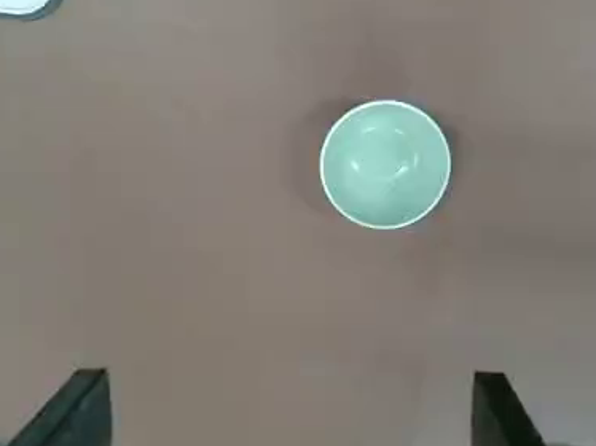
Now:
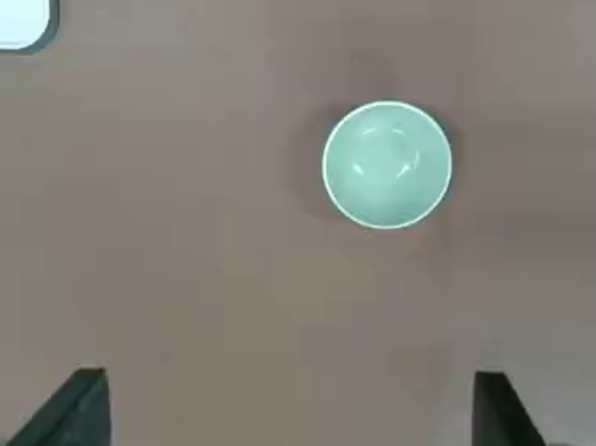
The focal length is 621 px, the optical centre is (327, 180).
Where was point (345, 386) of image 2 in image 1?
[323, 383]
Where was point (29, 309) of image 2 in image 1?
[11, 280]
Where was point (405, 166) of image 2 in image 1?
[403, 167]
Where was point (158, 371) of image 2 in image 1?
[136, 353]
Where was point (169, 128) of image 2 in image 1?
[168, 109]
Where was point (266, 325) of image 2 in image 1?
[250, 316]
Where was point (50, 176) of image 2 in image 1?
[43, 147]
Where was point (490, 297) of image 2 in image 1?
[476, 305]
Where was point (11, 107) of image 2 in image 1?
[9, 74]
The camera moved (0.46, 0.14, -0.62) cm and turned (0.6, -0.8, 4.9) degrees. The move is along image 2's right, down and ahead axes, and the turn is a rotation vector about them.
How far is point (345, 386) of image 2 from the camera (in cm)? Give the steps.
Same point in image 1: (323, 383)
Lens distortion: small
Corrected for the turn = (323, 383) rotated by (-0.6, 0.8, -4.9) degrees = (349, 389)
Shift in x = 349 - 345 = 4 px, too small to triangulate
Depth: about 67.4 cm
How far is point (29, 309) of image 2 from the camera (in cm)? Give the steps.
Same point in image 1: (11, 280)
Lens distortion: small
Corrected for the turn = (11, 280) rotated by (-0.6, 0.8, -4.9) degrees = (31, 312)
Shift in y = 312 - 309 = 3 px, too small to triangulate
Depth: about 65.8 cm
